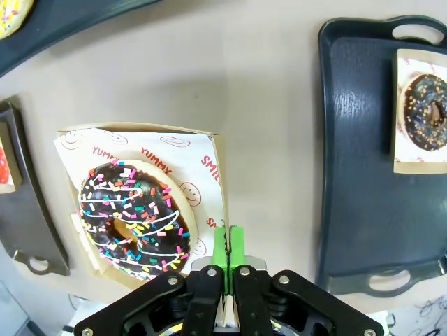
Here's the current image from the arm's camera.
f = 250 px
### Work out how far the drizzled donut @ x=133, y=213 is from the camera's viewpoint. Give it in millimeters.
Roughly 139 mm from the viewpoint.

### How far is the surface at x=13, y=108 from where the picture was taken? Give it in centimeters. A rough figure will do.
33 cm from the camera.

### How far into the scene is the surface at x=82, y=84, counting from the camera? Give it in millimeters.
Its depth is about 307 mm.

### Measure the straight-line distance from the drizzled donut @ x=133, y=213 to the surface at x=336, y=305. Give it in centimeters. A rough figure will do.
About 11 cm apart.

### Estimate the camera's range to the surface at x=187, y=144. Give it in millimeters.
The depth is 128 mm.

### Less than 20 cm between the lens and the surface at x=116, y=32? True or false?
false

